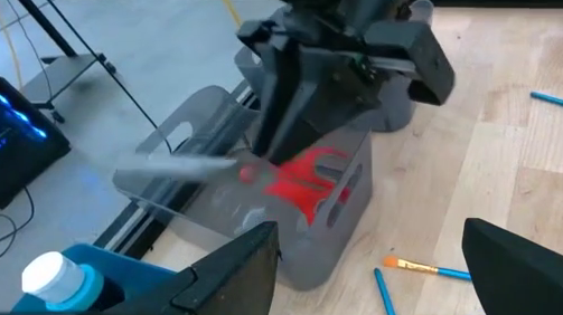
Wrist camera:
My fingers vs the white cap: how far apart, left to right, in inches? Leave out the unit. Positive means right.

-7.3

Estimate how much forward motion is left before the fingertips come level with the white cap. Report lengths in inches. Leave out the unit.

3.5

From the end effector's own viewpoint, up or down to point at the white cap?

down

